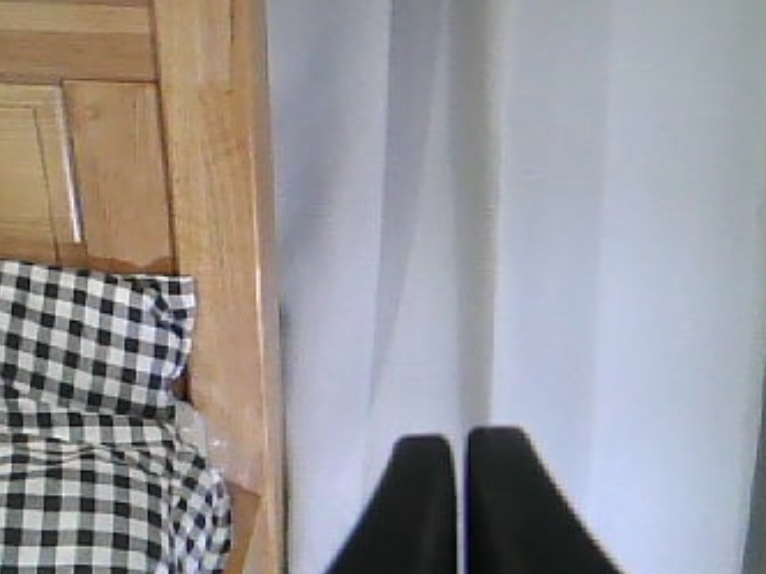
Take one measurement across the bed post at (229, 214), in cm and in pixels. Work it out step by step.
Actual span ≈ 6.9 cm
Edge pixels: (171, 218), (270, 212)
Span in pixels = √((270 - 171)² + (218 - 212)²) = 99 px
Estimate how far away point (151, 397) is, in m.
0.82
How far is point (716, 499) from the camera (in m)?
0.98
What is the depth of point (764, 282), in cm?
91.1
